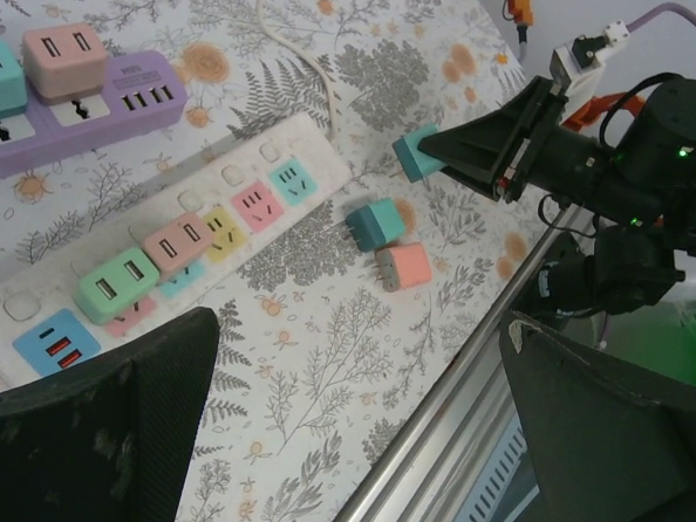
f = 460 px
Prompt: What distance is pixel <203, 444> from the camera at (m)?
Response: 0.33

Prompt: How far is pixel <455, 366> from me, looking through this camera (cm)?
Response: 48

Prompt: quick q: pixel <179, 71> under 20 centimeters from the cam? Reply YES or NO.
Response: NO

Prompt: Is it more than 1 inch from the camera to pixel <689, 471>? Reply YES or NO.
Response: YES

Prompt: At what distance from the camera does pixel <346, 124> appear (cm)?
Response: 48

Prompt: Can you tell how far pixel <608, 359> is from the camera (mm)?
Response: 97

